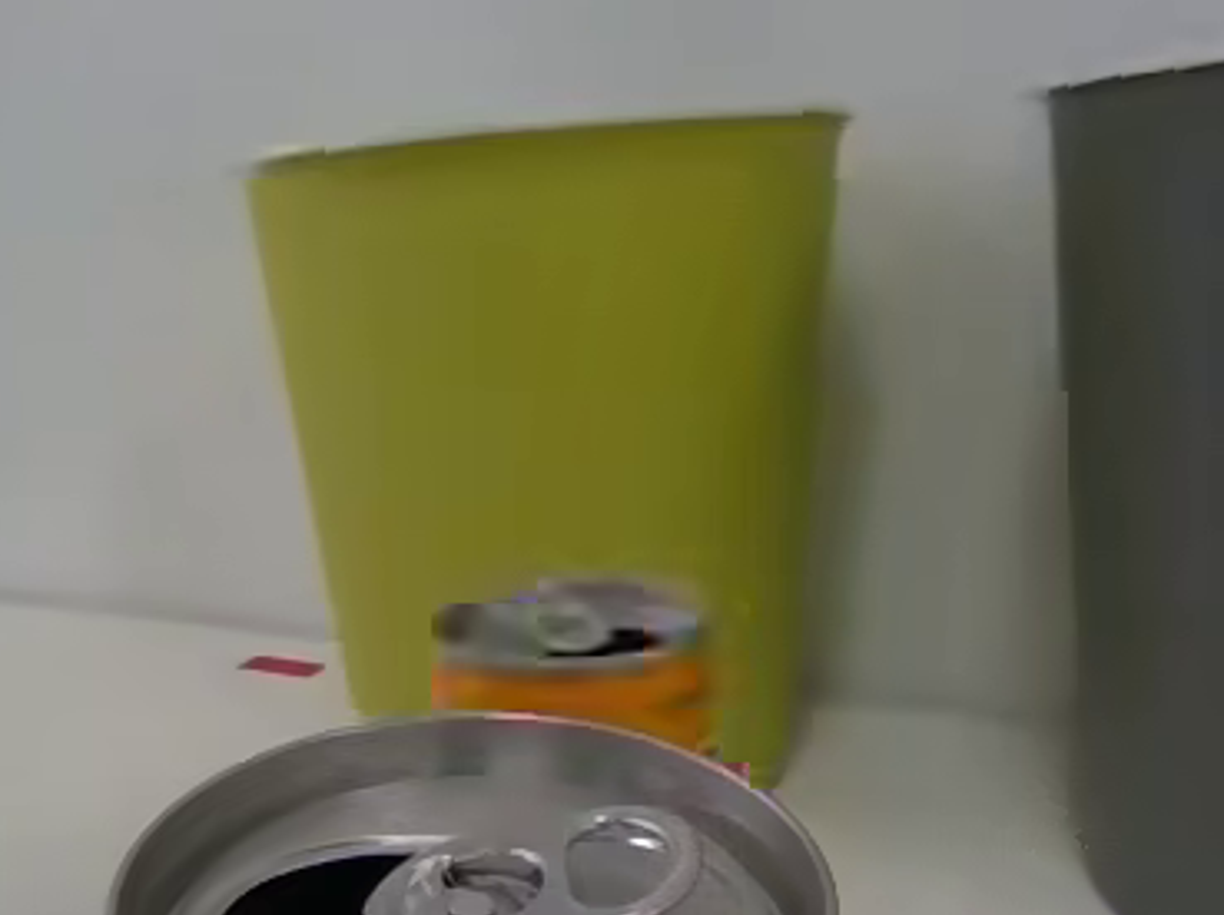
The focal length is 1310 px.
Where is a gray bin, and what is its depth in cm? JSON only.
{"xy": [1165, 217], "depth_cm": 28.9}
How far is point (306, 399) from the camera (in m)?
0.416
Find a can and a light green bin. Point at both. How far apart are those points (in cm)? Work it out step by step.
Can: at (648, 658), depth ≈ 22.7 cm
Light green bin: at (485, 363), depth ≈ 36.9 cm
Offset across the image ≈ 8.3 cm
Depth offset = 36.9 − 22.7 = 14.2 cm
Straight-line distance = √(offset across the image² + depth offset²) = √(8.3² + 14.2²) = 16.4 cm
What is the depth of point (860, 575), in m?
0.533
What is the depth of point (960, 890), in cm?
39.2
